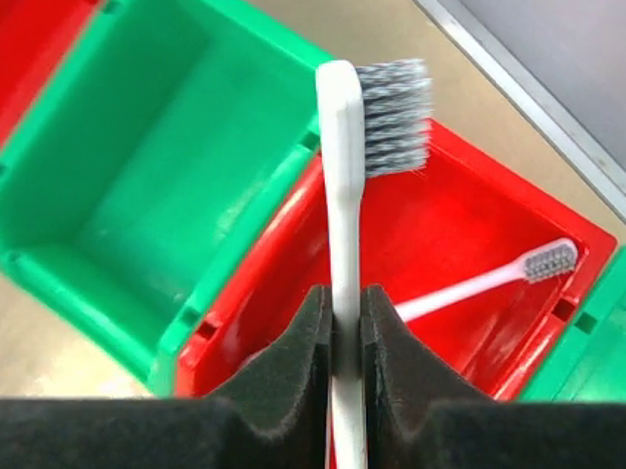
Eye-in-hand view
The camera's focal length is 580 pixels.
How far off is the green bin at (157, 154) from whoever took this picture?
Close to 33.1 centimeters.
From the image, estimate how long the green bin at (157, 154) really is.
It's 17.4 centimeters long.
